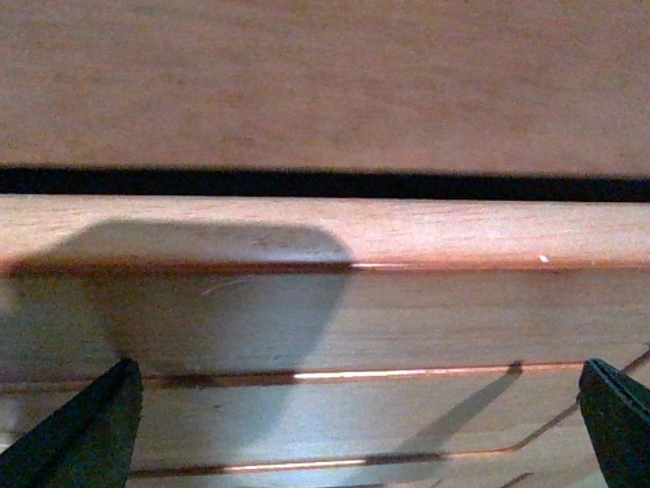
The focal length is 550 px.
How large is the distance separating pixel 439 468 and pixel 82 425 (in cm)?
13.3

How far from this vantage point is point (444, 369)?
0.370 ft

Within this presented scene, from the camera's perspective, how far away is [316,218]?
0.079m

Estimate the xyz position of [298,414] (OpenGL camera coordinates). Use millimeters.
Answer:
(-6, -39, -125)

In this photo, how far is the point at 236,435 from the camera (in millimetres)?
130

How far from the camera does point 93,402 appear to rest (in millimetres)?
82

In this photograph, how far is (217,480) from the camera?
16.3cm

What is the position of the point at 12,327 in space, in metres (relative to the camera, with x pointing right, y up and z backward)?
(-0.049, -0.013, -0.083)

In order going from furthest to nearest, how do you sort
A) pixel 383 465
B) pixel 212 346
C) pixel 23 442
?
pixel 383 465 → pixel 212 346 → pixel 23 442

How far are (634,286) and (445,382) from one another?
0.043 meters

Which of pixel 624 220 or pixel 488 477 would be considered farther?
pixel 488 477

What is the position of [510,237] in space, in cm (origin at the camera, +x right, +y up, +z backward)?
(2.8, 0.1, -8.5)

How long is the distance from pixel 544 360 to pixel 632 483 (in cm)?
3.1

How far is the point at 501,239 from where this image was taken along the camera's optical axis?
84 mm

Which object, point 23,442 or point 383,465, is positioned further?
point 383,465

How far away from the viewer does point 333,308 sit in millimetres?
86

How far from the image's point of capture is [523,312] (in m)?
0.096

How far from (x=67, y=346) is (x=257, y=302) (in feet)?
0.114

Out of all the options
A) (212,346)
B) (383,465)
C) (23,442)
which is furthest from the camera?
(383,465)

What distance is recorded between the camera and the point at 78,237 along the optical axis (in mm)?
74

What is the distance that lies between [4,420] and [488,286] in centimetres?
10.0

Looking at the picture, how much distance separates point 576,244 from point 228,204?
55 millimetres

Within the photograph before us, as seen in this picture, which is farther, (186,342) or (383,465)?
(383,465)
